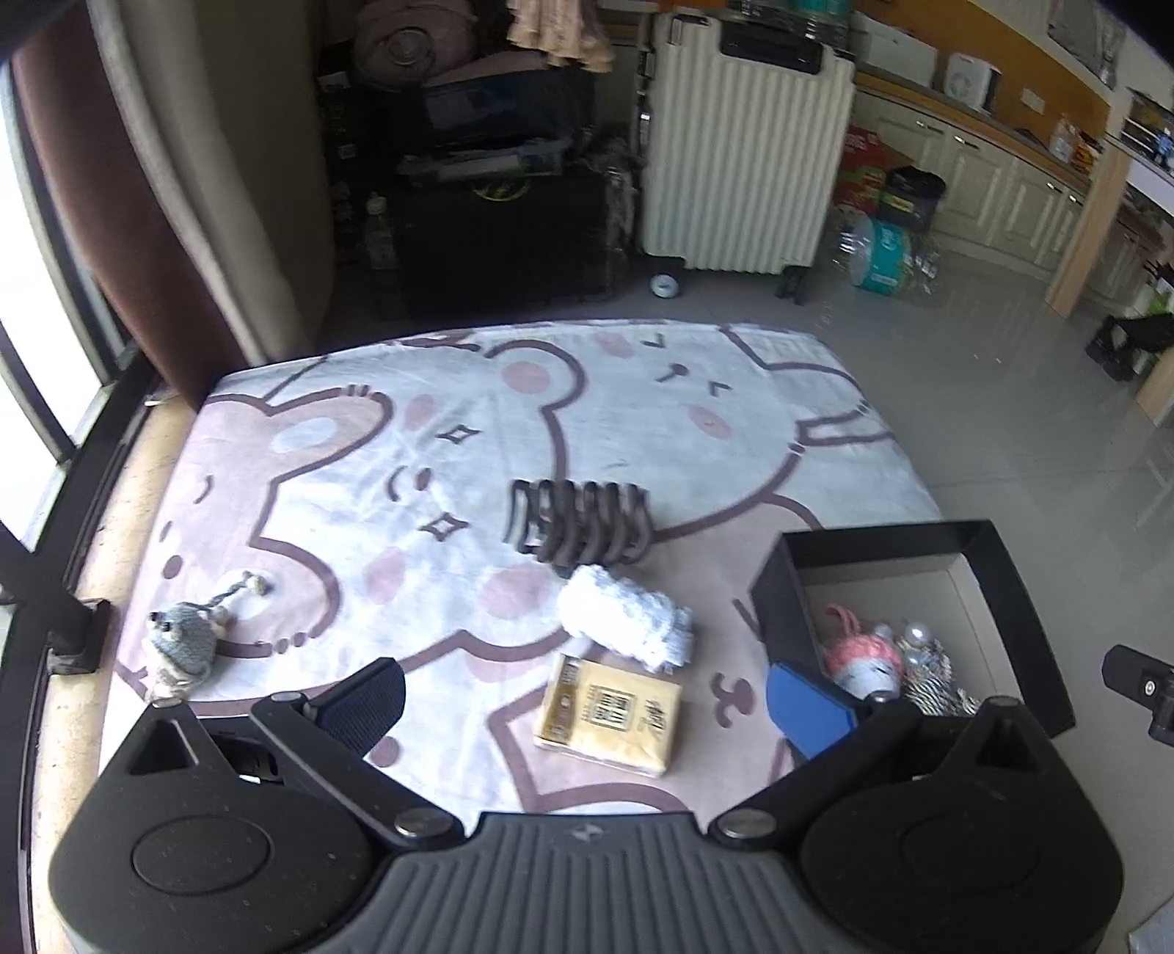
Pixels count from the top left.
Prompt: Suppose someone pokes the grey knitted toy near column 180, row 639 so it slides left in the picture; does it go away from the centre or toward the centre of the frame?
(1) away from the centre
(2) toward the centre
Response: (1)

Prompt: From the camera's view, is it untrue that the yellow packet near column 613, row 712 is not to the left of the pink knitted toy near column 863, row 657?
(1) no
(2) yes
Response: (2)

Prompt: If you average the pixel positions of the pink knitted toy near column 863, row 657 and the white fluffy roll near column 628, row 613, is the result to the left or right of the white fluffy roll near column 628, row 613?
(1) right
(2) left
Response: (1)

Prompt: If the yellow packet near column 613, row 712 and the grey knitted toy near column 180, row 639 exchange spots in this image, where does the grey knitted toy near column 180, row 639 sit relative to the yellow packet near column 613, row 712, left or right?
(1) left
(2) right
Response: (2)

